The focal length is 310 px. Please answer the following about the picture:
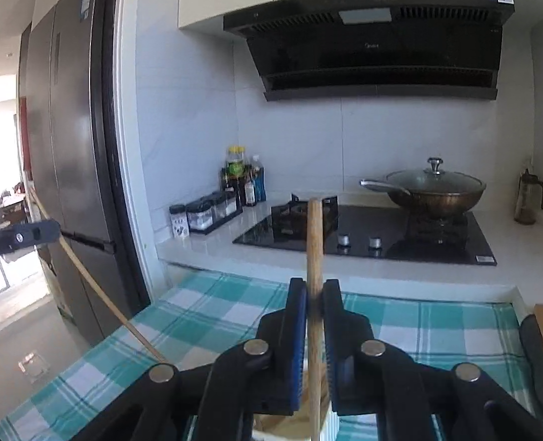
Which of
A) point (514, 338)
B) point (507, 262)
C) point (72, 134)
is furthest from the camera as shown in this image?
point (72, 134)

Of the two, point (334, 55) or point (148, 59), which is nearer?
point (148, 59)

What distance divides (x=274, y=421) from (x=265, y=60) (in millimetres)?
1087

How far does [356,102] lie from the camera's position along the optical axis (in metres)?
1.098

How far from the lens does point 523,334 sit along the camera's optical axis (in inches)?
15.77

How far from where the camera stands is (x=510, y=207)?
0.930 metres

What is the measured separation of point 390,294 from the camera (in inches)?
25.97

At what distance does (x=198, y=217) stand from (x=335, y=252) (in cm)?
47.5

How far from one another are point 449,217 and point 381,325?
1.342 feet

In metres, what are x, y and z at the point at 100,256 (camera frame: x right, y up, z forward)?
(-0.678, -0.147, 1.076)

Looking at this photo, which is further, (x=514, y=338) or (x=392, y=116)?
(x=392, y=116)

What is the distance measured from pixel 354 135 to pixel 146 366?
105.0cm

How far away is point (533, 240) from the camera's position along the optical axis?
681 mm

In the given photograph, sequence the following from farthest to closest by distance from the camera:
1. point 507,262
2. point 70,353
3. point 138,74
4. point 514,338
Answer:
point 70,353
point 138,74
point 507,262
point 514,338

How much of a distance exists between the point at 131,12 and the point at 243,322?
924mm

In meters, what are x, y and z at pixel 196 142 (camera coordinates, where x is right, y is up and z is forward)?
(-0.287, 0.291, 1.115)

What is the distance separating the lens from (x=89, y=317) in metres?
1.387

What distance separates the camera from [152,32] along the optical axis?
81.1cm

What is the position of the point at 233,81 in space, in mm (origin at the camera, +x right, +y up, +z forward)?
(-183, 616, 1274)

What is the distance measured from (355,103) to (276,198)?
1.753 ft

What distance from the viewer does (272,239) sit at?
3.055ft

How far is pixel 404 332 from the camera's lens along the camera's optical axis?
549 millimetres
